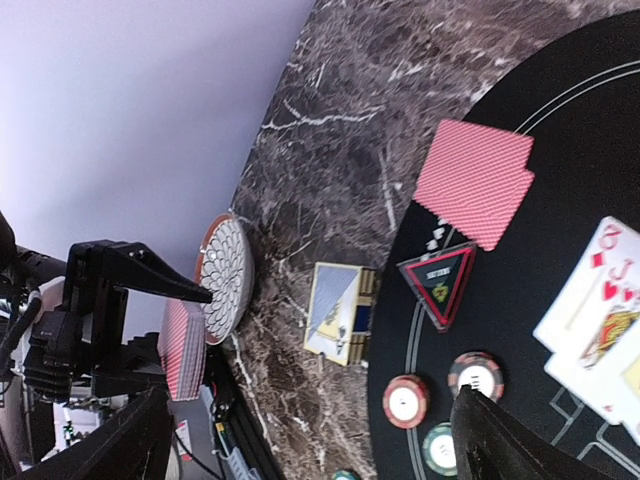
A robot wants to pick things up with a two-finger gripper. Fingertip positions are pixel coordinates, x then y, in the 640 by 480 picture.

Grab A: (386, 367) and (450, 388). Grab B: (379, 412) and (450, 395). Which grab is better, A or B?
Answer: B

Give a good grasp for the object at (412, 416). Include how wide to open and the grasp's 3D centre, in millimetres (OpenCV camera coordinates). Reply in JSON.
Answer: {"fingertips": [[402, 362], [421, 437]], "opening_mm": 64, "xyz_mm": [80, 125, 242]}

